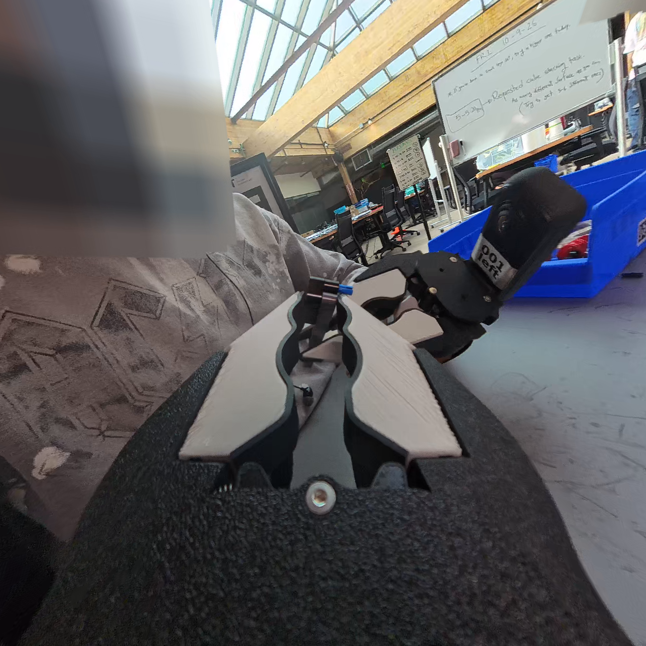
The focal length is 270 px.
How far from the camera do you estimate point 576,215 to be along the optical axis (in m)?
0.14

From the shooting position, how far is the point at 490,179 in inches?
109.17

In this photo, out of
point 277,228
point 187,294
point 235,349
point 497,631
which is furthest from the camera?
point 277,228

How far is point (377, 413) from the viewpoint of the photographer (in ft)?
0.24

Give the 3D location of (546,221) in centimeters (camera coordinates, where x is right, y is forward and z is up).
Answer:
(12.1, 14.6, 5.5)

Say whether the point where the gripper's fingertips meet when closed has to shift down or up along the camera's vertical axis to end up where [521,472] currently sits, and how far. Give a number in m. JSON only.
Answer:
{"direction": "down", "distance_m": 0.047}

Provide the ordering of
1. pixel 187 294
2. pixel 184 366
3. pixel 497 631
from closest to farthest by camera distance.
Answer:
pixel 497 631
pixel 184 366
pixel 187 294

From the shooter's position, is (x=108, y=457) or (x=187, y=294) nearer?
(x=108, y=457)

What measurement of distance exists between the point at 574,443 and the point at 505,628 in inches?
7.90

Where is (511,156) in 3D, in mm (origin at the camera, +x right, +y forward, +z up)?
(1645, 2369, 1457)

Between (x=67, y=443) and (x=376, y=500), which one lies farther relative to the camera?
(x=67, y=443)

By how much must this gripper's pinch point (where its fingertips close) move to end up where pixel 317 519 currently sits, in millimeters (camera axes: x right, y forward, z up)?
(-1, -101, -52)

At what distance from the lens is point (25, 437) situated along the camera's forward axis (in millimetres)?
183

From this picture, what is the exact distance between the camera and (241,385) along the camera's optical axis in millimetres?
81

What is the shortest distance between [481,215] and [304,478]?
0.52 m

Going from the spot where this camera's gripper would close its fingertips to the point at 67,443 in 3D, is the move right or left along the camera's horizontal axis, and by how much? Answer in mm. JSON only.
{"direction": "left", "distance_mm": 182}

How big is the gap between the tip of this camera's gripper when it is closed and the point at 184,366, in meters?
0.17

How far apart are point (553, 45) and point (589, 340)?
96.72 inches

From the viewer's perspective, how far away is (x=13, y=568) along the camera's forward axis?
0.20m

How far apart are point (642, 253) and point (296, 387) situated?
471 mm

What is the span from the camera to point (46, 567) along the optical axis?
0.22 metres

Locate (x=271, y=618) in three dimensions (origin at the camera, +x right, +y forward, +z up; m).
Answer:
(-0.007, 0.038, -0.042)

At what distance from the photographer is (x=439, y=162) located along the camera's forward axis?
4.21 metres

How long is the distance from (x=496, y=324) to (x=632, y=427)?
7.02 inches

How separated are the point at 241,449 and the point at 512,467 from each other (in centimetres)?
6.2

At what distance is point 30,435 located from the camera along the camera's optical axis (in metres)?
0.18

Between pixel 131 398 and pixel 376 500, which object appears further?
pixel 131 398
